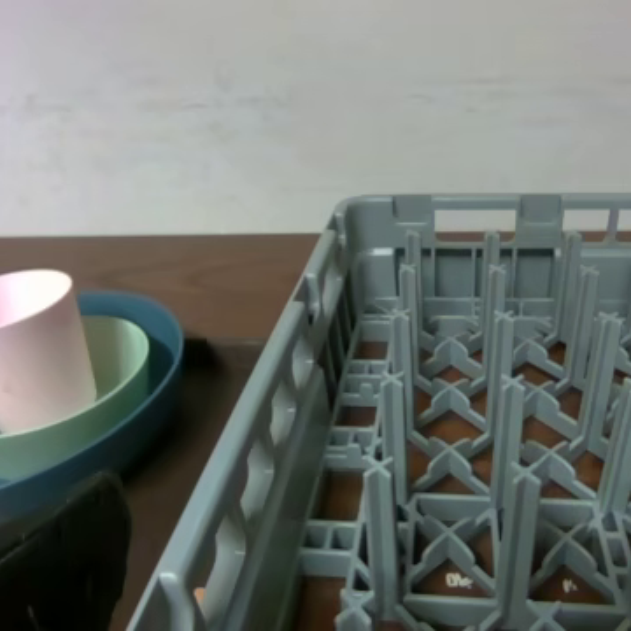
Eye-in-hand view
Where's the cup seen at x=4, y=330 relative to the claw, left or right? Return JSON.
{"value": "left"}
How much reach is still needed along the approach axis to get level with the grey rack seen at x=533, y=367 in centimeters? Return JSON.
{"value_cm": 26.9}
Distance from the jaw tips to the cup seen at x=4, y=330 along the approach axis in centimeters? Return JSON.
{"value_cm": 18.8}
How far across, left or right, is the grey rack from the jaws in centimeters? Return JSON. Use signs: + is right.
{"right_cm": 9.1}
